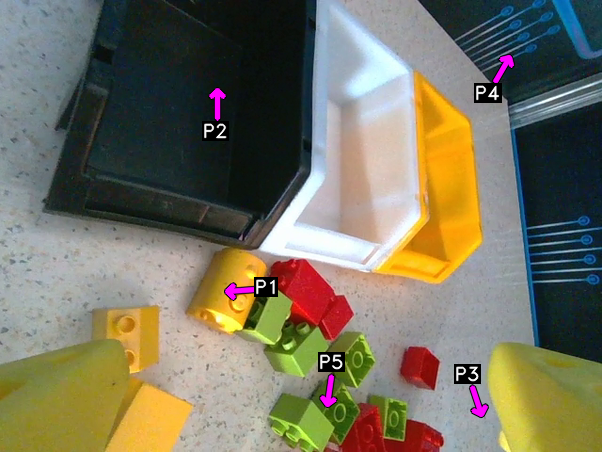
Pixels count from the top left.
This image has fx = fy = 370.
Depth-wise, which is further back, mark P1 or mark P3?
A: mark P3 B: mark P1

A

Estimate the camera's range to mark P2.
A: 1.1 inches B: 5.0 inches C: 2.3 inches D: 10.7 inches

D

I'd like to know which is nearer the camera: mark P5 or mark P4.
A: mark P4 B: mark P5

B

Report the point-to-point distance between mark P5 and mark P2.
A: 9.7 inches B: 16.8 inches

A

